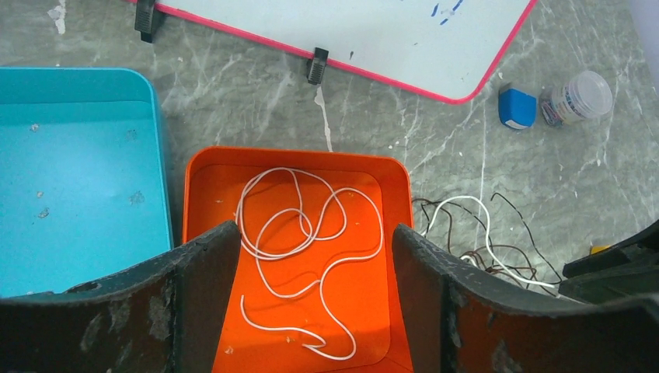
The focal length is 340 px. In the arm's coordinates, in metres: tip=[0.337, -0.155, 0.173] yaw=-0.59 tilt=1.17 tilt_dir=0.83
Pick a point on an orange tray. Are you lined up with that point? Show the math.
Orange tray: pixel (295, 152)
Spot straight below the gripper: (263, 252)
Offset right in the image ≈ 0.013 m
Offset up in the image ≈ 0.074 m
Image right, in the arm's axes = (cos(yaw), sin(yaw)) = (cos(-0.59), sin(-0.59)) = (0.831, -0.556)
Image up, in the arm's axes = (-sin(yaw), cos(yaw)) = (0.556, 0.831)
Move = offset right × image right + offset up × image up = 0.013 × (0.831, -0.556) + 0.074 × (0.556, 0.831) = (0.052, 0.054) m
New position = tip + move = (0.337, -0.155) + (0.052, 0.054) = (0.389, -0.101) m
Length of the move = √(0.052² + 0.054²) = 0.075 m
Lined up (within 0.02 m)? 0.075 ≥ 0.02, so no
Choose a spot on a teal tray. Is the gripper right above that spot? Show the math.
Teal tray: pixel (78, 171)
Spot straight below the gripper: (263, 252)
Offset right in the image ≈ -0.149 m
Offset up in the image ≈ 0.058 m
Image right, in the arm's axes = (cos(yaw), sin(yaw)) = (cos(-0.59), sin(-0.59)) = (0.831, -0.556)
Image up, in the arm's axes = (-sin(yaw), cos(yaw)) = (0.556, 0.831)
Move = offset right × image right + offset up × image up = -0.149 × (0.831, -0.556) + 0.058 × (0.556, 0.831) = (-0.092, 0.131) m
New position = tip + move = (0.337, -0.155) + (-0.092, 0.131) = (0.245, -0.024) m
Length of the move = √((-0.092)² + 0.131²) = 0.160 m
Lined up (within 0.02 m)? 0.160 ≥ 0.02, so no
